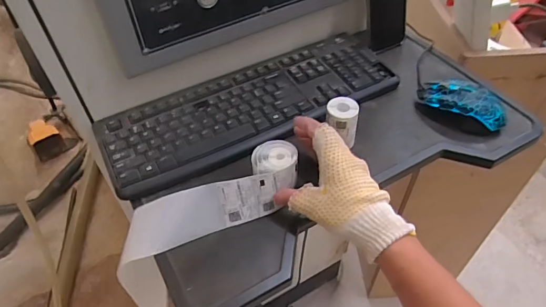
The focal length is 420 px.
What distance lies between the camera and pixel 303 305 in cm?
148.6

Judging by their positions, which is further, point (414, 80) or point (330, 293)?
point (330, 293)

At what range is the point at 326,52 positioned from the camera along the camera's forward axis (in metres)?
0.65

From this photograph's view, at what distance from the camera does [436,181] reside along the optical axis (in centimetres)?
122.6

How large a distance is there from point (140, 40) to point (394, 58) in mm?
406

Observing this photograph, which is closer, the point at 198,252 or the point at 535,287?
the point at 198,252

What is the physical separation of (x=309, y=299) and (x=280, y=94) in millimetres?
1087

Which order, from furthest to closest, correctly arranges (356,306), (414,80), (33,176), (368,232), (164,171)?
(33,176), (356,306), (414,80), (164,171), (368,232)

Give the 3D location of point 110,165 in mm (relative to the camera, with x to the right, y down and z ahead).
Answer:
(-210, 16, 538)

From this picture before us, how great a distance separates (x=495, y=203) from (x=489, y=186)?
0.174 ft

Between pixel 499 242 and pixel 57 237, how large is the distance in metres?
1.78

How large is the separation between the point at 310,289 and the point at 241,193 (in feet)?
3.69

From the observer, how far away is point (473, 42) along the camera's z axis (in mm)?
719

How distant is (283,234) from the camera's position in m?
0.49

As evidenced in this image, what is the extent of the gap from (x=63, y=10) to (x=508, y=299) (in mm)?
1688

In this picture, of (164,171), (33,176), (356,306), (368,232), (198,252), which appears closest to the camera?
(368,232)

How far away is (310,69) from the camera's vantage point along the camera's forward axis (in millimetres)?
643

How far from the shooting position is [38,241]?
66.39 inches

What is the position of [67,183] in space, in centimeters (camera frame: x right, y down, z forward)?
(-89.8, 13.0, 181.6)

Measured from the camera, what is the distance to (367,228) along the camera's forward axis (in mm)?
427

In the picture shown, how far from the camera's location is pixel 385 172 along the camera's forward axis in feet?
1.78

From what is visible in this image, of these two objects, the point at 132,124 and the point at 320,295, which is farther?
the point at 320,295

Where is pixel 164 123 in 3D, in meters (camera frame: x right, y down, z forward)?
(-0.151, -0.042, 0.580)
